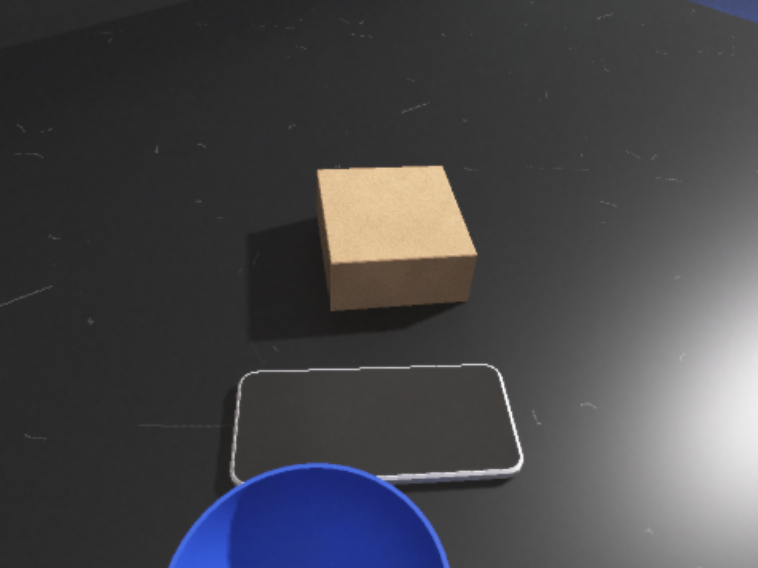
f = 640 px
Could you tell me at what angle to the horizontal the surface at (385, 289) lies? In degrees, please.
approximately 90°

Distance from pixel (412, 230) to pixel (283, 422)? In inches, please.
approximately 6.2 inches

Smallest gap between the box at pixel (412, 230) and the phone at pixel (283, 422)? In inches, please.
approximately 2.2 inches

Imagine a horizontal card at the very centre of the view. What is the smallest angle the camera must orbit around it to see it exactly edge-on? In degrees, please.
approximately 43°

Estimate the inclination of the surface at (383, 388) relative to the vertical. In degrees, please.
approximately 90°

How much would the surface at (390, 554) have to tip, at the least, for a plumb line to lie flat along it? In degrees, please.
approximately 31°

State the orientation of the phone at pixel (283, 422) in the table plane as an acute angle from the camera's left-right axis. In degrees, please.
approximately 4°

